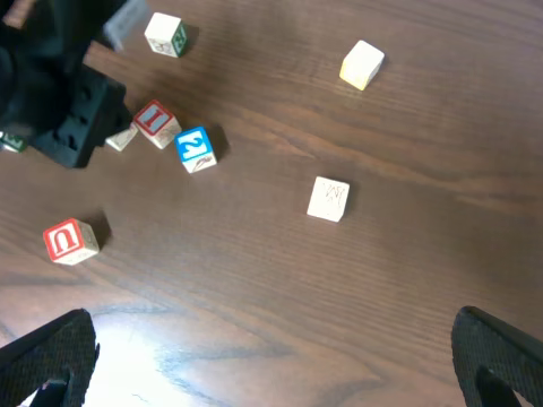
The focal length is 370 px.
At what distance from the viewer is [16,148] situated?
368mm

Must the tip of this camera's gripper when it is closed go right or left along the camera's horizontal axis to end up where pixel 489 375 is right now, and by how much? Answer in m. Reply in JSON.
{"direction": "right", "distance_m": 0.046}

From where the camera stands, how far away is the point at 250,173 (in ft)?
1.195

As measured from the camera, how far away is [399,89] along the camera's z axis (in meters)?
0.386

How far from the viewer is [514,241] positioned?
34.1 cm

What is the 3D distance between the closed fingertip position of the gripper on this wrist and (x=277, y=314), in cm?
24.2

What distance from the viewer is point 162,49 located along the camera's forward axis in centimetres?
39.3

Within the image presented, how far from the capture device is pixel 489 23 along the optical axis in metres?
0.406

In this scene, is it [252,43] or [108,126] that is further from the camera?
[252,43]

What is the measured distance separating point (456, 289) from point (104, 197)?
344 millimetres

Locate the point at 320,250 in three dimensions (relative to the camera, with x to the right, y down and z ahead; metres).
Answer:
(0.046, 0.044, 0.342)

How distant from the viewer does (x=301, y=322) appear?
12.83 inches

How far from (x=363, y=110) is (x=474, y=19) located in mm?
173

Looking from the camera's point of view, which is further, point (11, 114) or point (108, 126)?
point (108, 126)

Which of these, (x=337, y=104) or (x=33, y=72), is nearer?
(x=33, y=72)

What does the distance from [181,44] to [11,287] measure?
29.8 centimetres

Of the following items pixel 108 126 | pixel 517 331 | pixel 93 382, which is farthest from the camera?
pixel 93 382

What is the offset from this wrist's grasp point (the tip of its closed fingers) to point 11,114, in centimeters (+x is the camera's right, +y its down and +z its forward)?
(-15.1, -8.6, 11.6)

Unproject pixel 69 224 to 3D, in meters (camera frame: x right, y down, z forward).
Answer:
(-0.179, 0.019, 0.322)

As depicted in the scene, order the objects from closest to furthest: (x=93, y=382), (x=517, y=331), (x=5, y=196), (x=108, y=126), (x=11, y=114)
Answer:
(x=517, y=331) < (x=11, y=114) < (x=108, y=126) < (x=93, y=382) < (x=5, y=196)

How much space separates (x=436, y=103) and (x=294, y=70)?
0.498 feet

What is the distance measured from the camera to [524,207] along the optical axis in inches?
13.75

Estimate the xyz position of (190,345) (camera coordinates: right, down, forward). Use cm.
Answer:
(-7.1, 12.5, 32.3)

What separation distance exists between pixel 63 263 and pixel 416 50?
0.424 metres

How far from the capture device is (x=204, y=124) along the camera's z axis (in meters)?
0.380

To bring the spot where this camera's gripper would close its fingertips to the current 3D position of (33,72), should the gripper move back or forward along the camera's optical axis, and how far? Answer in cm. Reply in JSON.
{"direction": "forward", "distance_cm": 11.9}

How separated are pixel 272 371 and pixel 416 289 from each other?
0.483 ft
